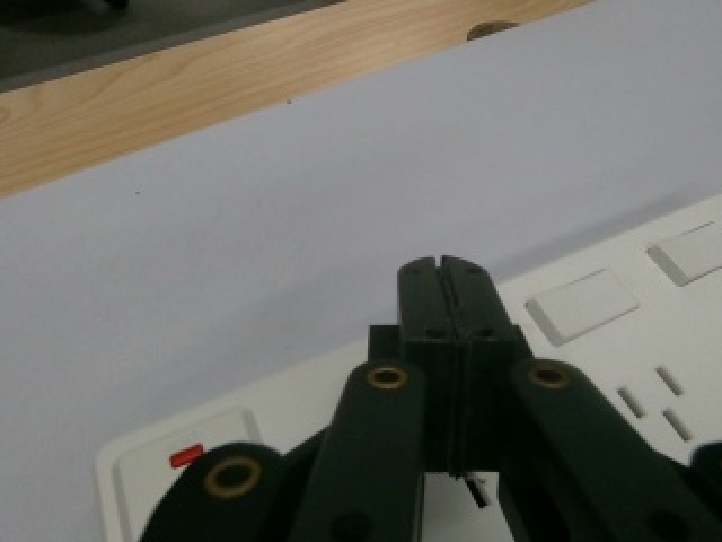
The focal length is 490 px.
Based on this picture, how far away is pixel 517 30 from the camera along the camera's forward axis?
0.250 m

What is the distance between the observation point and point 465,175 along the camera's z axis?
0.190 m

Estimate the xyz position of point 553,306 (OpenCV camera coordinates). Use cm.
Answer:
(5.0, 0.9, 12.5)

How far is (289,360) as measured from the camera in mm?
145

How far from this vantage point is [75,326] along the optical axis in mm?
151

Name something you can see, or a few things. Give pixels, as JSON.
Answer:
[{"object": "red-marked switch", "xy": [186, 455]}]

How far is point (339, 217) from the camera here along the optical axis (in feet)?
0.579

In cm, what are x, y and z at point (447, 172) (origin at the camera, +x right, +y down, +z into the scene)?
(3.4, -3.8, 19.0)

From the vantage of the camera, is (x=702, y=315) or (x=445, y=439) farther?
(x=702, y=315)

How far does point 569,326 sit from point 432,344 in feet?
0.200

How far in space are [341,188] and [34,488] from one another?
0.417 feet

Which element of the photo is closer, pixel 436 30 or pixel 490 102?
pixel 490 102

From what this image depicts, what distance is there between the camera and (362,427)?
0.061 metres

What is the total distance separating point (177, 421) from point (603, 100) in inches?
8.57

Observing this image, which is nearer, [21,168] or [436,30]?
[21,168]

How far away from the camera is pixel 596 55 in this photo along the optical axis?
0.238m

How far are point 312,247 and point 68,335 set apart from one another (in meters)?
0.078

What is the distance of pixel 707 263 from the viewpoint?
13.4 cm
